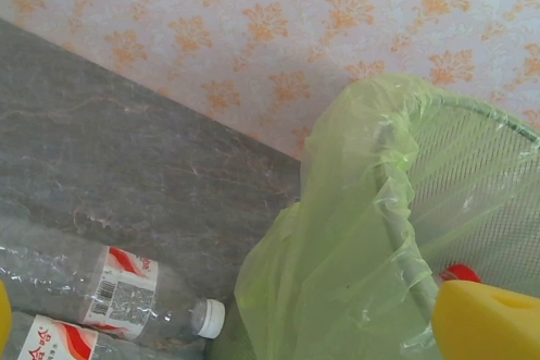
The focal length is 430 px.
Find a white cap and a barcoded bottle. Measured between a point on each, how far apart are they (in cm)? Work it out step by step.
White cap: pixel (214, 320), depth ≈ 37.5 cm
Barcoded bottle: pixel (62, 276), depth ≈ 33.2 cm
Difference in the image plane ≈ 12.9 cm
Depth difference = 37.5 - 33.2 = 4.3 cm
Straight-line distance = √(difference in the image plane² + depth difference²) = √(12.9² + 4.3²) = 13.6 cm
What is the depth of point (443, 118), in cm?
30.9
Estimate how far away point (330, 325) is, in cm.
20.1
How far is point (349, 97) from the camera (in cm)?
27.4
